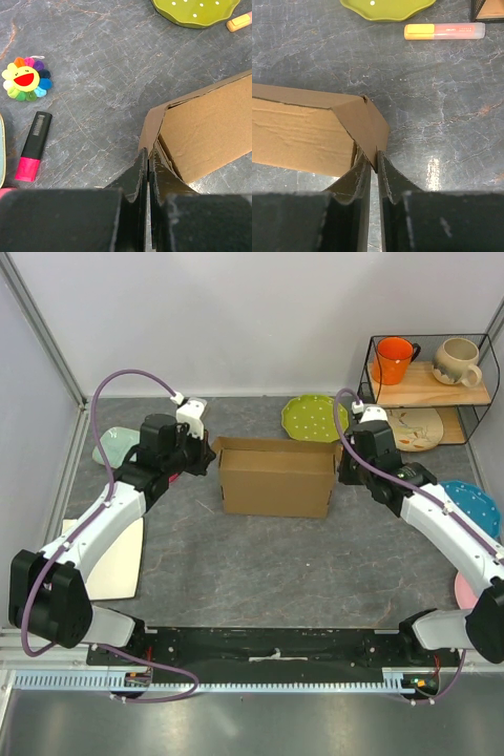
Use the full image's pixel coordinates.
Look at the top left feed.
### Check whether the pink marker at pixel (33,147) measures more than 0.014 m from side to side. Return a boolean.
True

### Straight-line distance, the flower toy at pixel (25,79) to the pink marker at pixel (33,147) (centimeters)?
10.8

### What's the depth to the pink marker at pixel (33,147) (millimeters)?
302

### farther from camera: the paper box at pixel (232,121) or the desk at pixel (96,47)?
desk

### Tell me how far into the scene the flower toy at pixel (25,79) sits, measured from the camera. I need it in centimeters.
31.8

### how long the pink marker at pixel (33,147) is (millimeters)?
105

